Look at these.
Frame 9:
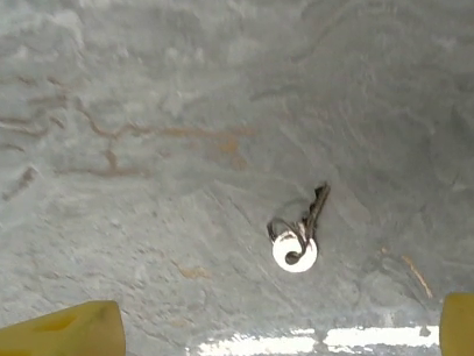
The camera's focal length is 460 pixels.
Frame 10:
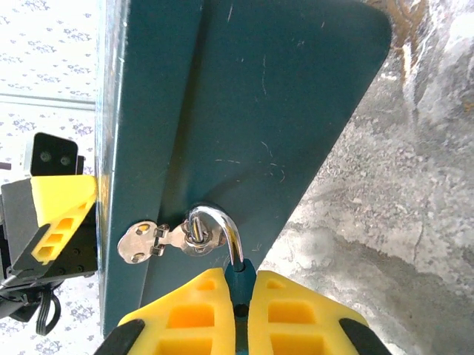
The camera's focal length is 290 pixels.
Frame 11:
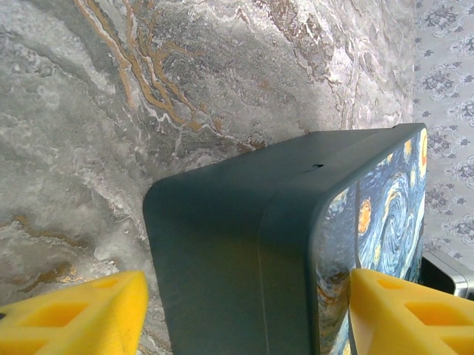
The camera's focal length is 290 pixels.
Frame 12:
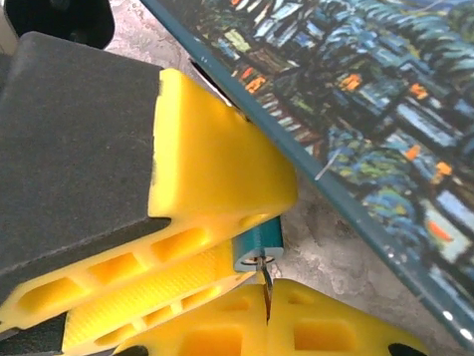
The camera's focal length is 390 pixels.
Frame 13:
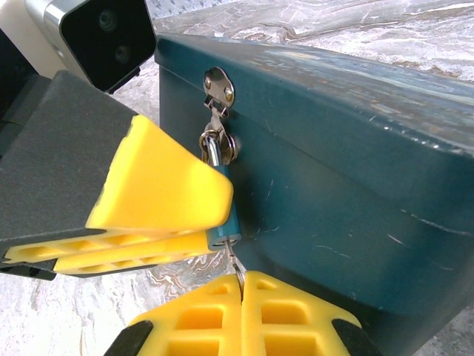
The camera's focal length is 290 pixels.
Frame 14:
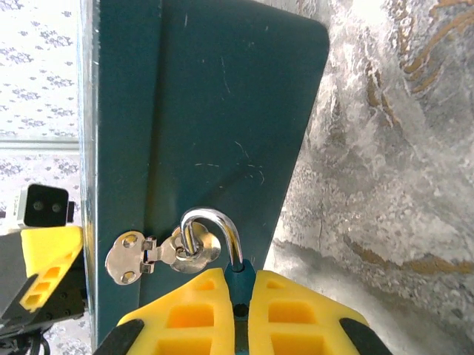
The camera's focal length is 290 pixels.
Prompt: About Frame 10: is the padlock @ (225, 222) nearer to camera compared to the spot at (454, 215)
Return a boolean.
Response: false

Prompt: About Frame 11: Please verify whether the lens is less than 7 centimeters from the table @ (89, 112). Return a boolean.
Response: false

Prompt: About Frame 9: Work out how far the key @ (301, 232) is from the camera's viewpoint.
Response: 14.8 centimeters.

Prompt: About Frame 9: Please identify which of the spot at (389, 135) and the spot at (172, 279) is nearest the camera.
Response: the spot at (389, 135)

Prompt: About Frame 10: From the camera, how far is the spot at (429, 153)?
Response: I'd estimate 7.6 centimeters.

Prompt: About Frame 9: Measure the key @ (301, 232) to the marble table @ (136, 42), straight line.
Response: Straight line: 9.1 centimeters.

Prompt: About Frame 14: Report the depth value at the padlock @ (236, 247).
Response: About 9.7 centimeters.

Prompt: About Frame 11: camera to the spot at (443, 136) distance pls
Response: It's about 56.8 centimeters away.

